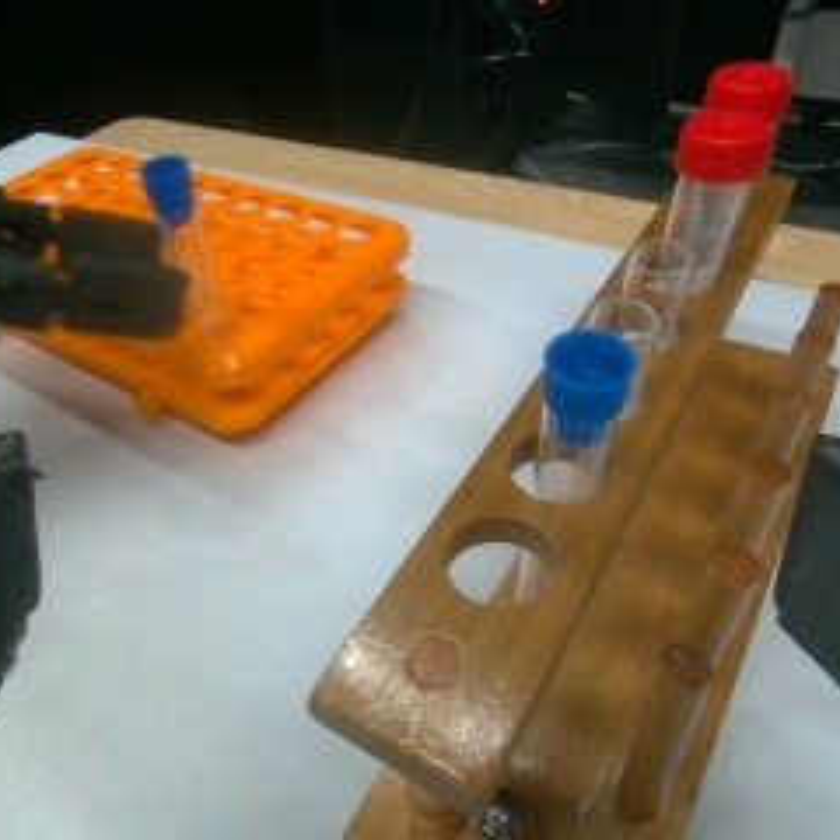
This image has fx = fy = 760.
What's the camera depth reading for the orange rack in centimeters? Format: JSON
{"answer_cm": 31.2}

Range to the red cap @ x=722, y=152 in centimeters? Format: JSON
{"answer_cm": 18.2}

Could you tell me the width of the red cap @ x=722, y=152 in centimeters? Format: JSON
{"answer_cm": 2.0}

